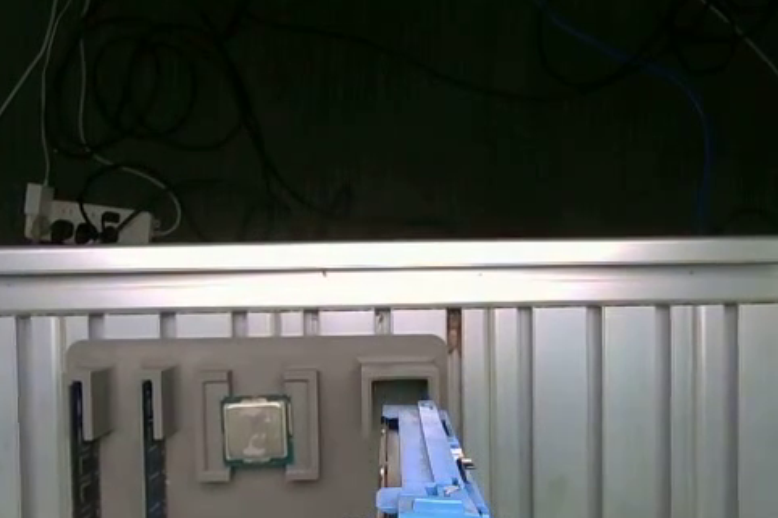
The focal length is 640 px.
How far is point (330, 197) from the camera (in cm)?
119.2
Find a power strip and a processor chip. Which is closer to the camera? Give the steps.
Power strip: at (55, 221), depth ~ 116.9 cm
Processor chip: at (255, 421), depth ~ 33.6 cm
Compare the depths: 33.6 < 116.9
Closer to the camera: processor chip
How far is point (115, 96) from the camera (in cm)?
117.9
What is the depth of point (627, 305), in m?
0.365
